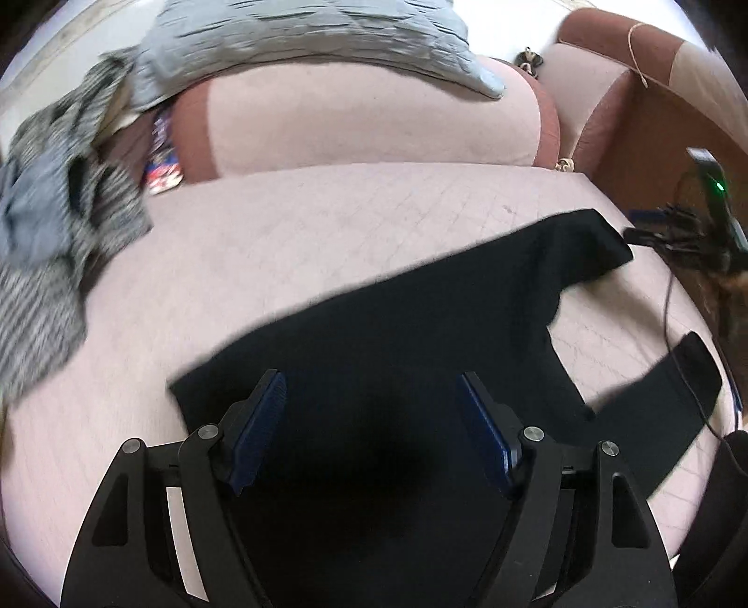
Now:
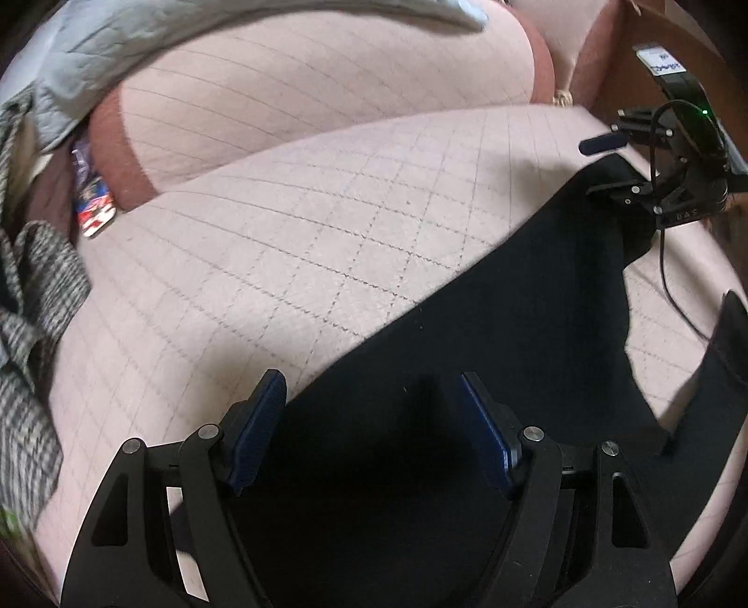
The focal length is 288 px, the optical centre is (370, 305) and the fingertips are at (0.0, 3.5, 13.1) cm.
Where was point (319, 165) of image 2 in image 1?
[349, 184]
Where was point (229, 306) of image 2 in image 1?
[252, 278]
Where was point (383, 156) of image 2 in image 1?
[397, 186]
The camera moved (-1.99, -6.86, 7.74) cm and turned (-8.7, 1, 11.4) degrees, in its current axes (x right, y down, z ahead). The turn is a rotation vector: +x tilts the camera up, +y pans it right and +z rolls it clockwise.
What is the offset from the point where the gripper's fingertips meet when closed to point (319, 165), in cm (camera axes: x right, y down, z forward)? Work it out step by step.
Match in image 1: (349, 184)
Lens distortion: too large to triangulate
Depth by eye ~ 25.4 cm
Right of the camera ~ -5.0 cm
Down from the camera ~ -13.6 cm
From the fingertips = (right, down, depth) - fingertips = (-5.0, -13.6, 25.4) - (0.0, 3.5, 13.1) = (-5.0, -17.1, 12.3) cm
Between the fingers? no
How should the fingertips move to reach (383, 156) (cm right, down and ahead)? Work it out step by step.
Match in image 1: (397, 186)
Lens distortion: too large to triangulate
Depth by eye ~ 25.4 cm
Right of the camera ~ 1.2 cm
Down from the camera ~ -14.4 cm
From the fingertips = (right, down, depth) - fingertips = (1.2, -14.4, 25.4) - (0.0, 3.5, 13.1) = (1.2, -17.9, 12.3) cm
Between the fingers? no
